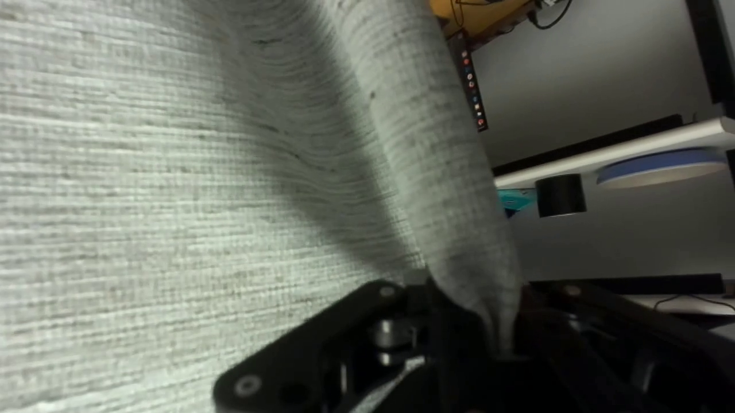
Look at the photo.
The white shelf at (620,150) lies at roughly 37.6 inches from the camera.
Comparing how far the spot at (498,80) and the spot at (635,269) are from the camera, the farther is the spot at (498,80).
For the spot at (339,373) versus the spot at (635,113), closer to the camera is the spot at (339,373).
Relative to the camera, the spot at (708,323) sits at a depth of 34.3 inches.
The straight-line distance between the spot at (615,254) and the white shelf at (620,150) is 18.1 inches.
Of the pair the spot at (714,349) and the spot at (615,254), the one farther out is the spot at (615,254).
